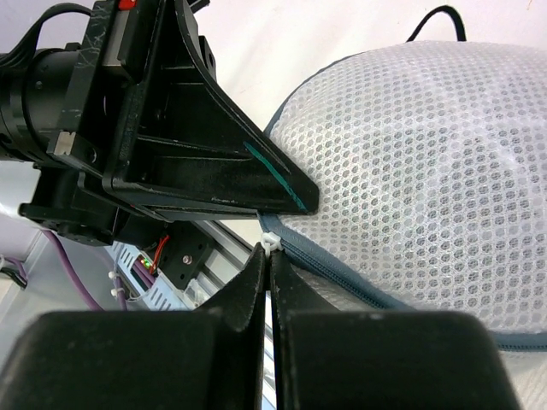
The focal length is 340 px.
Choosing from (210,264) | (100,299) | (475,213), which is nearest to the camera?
(475,213)

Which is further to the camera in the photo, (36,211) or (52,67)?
(36,211)

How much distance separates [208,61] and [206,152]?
64 mm

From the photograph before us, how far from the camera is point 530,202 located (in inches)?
4.36

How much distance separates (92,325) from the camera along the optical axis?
0.110 ft

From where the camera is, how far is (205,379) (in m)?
0.032

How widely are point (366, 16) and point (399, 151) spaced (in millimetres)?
308

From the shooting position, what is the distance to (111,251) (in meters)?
0.485

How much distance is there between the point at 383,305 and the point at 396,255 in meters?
0.018

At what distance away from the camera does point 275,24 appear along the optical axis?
446 mm

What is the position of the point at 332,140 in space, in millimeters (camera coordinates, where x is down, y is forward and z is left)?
(-27, 139, -25)

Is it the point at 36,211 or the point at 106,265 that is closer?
the point at 36,211

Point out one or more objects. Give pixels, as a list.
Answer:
- mesh (427,171)

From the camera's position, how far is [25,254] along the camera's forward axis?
621 millimetres

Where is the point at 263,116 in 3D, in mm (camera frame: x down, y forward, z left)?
(-108, 405, 10)

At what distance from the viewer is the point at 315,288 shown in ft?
0.396

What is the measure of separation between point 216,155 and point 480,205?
0.103 metres

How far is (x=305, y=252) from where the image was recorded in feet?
0.414
